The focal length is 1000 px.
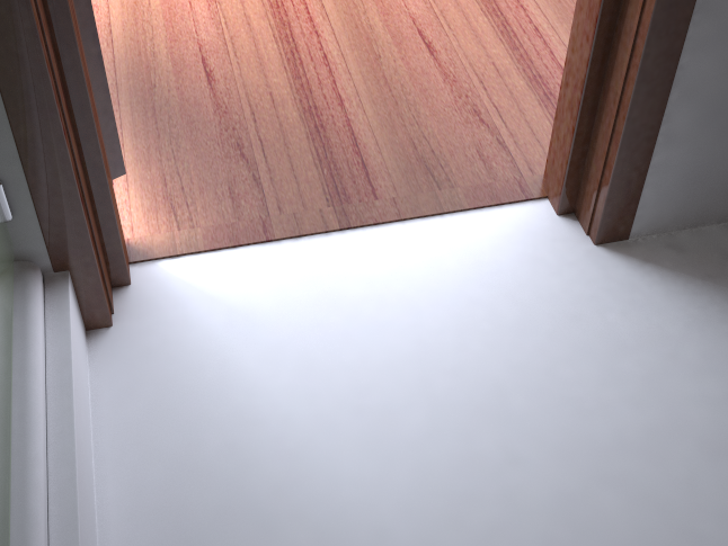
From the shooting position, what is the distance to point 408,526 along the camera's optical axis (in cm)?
125

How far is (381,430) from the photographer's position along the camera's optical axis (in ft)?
4.40

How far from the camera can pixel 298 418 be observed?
1.35m

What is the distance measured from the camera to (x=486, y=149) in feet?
5.68

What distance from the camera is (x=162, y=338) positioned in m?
1.44

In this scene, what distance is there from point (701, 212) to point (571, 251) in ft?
0.71

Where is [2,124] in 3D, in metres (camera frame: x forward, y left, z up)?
(1.16, 0.42, 0.17)

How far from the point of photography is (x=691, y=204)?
1566mm

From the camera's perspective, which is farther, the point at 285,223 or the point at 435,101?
the point at 435,101

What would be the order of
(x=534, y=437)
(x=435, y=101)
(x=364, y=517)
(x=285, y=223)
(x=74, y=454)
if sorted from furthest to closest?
(x=435, y=101) > (x=285, y=223) > (x=534, y=437) > (x=364, y=517) > (x=74, y=454)

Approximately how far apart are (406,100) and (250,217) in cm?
41

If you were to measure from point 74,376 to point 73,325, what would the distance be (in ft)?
0.30

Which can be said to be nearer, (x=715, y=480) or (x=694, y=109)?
(x=715, y=480)

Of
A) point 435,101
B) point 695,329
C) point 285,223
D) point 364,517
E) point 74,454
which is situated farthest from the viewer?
point 435,101

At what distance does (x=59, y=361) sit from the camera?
4.10 feet

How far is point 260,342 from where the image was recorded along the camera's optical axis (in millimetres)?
1437

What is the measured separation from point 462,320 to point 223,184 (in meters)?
0.48

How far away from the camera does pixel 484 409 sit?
137cm

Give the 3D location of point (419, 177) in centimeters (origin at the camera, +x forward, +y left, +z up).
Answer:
(168, -9, 16)

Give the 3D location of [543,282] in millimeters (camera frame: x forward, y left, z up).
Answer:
(1527, -273, -13)

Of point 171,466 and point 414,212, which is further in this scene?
point 414,212

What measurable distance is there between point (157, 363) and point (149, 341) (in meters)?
0.04

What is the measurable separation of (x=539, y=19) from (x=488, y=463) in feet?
3.45
